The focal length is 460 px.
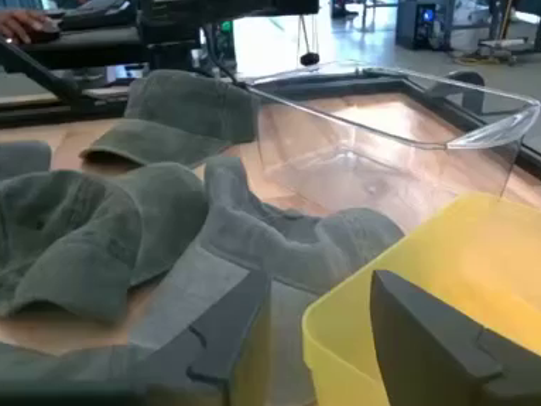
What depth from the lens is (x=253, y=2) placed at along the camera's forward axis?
19.15 inches

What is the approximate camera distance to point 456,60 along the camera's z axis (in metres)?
4.076

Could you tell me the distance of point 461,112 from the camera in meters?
0.618

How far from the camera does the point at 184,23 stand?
0.500 m

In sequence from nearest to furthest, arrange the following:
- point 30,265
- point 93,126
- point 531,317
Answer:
point 531,317 < point 30,265 < point 93,126

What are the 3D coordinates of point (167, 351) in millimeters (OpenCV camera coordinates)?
(-15, 21, 66)

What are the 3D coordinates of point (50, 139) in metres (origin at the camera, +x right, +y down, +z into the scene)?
(-0.296, -0.085, 0.624)

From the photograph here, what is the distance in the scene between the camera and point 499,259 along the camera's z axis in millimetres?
316

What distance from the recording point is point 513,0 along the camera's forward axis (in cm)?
428.3

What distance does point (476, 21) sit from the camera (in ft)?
14.448

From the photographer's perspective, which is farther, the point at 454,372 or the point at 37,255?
the point at 37,255

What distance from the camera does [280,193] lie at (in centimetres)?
46.6

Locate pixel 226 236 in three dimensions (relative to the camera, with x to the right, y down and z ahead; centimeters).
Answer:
(-2.8, 2.2, 30.0)

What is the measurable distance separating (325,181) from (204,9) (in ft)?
0.778

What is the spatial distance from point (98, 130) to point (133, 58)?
0.351 m

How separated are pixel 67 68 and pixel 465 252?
0.868 metres

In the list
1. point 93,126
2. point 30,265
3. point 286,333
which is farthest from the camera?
point 93,126

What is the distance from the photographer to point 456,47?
169.71 inches

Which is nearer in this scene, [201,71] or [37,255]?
[37,255]

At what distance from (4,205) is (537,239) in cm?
39.0

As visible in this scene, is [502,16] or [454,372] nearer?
[454,372]

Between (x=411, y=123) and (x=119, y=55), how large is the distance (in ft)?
2.002

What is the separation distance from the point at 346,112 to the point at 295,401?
1.687ft
